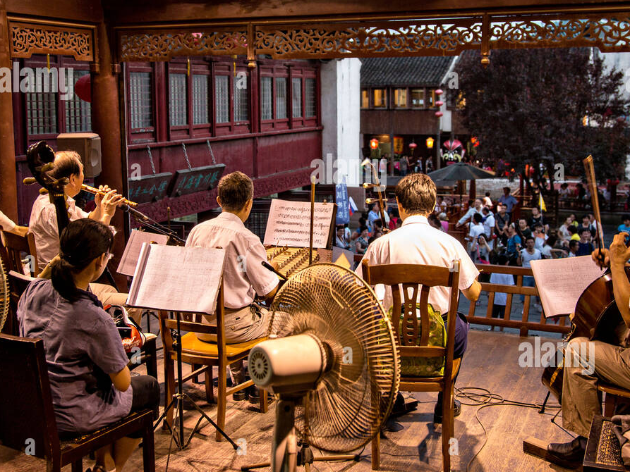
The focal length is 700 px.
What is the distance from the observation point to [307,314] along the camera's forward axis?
2.50 meters

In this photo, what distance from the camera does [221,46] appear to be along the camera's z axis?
6.75m

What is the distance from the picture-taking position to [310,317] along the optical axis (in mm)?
2497

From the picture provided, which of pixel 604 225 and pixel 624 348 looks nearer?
pixel 624 348

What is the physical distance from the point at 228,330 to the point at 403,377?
1221 millimetres

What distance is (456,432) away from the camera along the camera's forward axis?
178 inches

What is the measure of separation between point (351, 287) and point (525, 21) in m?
4.28

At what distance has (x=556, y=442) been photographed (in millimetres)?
4247

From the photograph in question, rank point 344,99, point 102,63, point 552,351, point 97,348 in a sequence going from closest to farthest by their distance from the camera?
point 97,348 < point 552,351 < point 102,63 < point 344,99

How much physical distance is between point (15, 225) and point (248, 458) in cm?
310

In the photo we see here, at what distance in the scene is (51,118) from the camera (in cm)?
1110

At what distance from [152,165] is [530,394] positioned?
1011 cm

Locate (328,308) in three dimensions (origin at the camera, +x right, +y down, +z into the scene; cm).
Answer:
(5, 25, 243)

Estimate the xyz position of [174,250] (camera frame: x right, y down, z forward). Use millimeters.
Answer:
(-773, 78, 3932)

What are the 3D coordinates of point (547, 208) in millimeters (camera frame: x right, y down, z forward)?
(7470, -869, 22197)

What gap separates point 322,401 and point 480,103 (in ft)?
73.2

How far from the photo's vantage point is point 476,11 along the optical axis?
5855mm

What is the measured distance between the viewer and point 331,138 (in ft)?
67.8

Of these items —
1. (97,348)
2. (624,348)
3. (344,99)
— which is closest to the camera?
(97,348)

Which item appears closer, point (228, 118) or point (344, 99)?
point (228, 118)

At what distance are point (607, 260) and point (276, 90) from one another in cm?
1492

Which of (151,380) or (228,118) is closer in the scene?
(151,380)

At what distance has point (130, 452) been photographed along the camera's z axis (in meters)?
3.62
